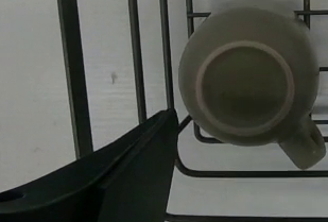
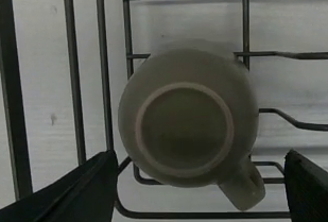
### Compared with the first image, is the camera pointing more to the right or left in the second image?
Right.

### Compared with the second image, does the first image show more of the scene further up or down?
Down.

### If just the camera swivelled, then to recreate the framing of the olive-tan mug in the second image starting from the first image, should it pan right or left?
Right.

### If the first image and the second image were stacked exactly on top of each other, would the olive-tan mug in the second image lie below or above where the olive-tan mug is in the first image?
Below.

